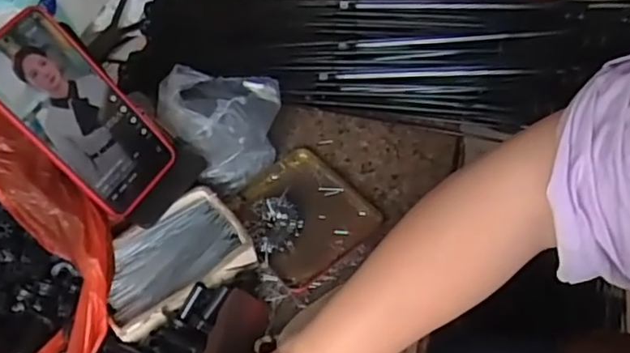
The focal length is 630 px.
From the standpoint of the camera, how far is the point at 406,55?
0.59 metres

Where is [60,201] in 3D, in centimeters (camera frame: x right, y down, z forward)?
(-19.9, 1.9, 48.5)

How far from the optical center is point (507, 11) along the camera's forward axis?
615 millimetres

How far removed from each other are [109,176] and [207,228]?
9.3 centimetres

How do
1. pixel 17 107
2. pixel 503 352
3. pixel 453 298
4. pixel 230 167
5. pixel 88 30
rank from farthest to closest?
pixel 88 30 > pixel 503 352 > pixel 230 167 > pixel 17 107 > pixel 453 298

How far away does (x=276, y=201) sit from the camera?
547mm

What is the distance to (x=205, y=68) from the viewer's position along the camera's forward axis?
0.61 metres

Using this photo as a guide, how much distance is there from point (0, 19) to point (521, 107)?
1.738 ft

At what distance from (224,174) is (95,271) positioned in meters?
0.15

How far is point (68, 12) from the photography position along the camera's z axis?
691mm

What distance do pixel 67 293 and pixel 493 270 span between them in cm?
31.6

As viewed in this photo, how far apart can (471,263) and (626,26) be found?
12.97 inches

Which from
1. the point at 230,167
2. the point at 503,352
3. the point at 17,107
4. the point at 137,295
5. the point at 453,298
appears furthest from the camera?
the point at 503,352

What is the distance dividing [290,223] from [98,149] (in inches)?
6.62

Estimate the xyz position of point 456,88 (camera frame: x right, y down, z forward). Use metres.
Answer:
(0.128, -0.080, 0.579)

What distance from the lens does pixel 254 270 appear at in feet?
1.70

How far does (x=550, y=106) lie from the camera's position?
1.845 ft

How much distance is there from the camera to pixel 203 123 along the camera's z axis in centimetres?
57.2

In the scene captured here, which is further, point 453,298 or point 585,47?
point 585,47

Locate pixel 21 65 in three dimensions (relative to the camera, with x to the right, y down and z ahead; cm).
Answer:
(-21.6, -8.2, 45.7)

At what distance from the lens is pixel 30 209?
47.4 centimetres

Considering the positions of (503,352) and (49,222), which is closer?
(49,222)

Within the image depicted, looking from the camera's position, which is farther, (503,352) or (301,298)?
(503,352)
